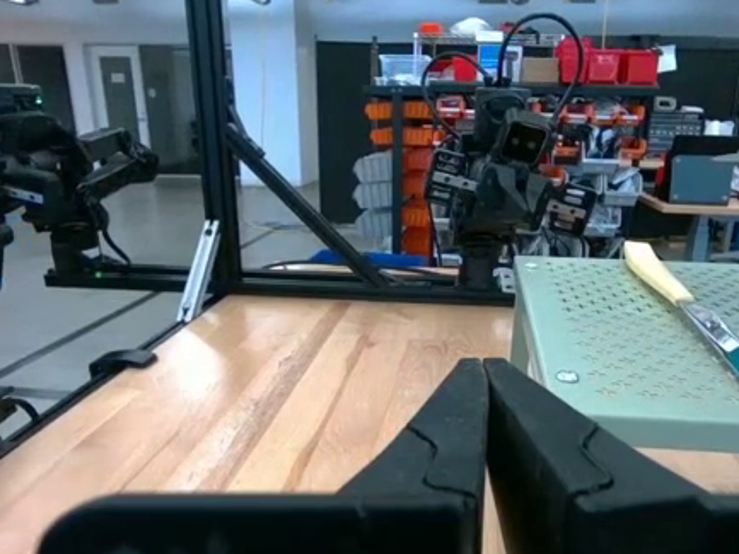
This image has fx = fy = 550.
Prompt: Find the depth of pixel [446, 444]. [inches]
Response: 2.7

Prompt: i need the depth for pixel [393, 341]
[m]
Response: 0.636

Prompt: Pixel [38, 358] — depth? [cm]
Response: 255.0

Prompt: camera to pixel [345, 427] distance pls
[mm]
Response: 467

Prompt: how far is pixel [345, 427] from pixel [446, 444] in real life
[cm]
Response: 41.4

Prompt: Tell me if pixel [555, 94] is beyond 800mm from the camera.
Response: yes

